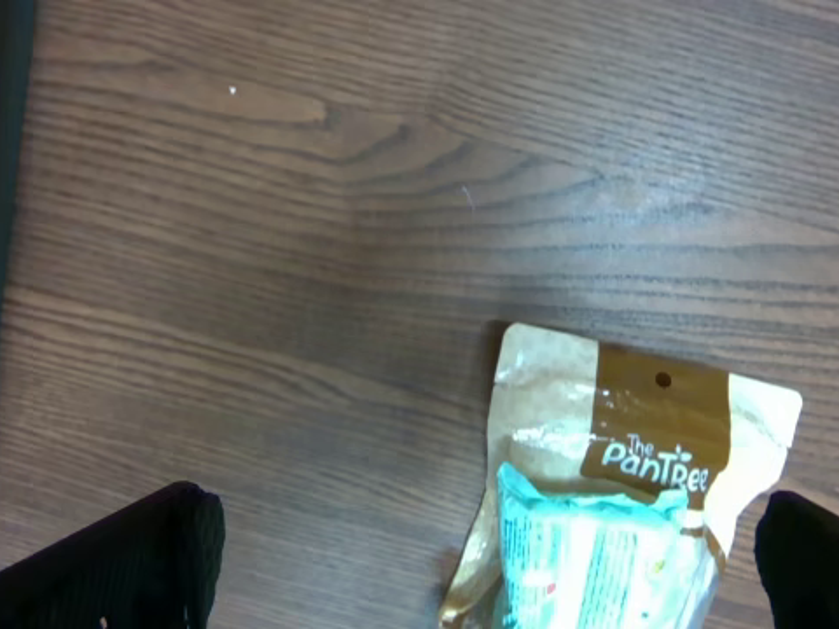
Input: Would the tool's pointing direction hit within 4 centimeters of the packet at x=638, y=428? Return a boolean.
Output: false
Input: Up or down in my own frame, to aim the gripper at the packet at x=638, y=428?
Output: down
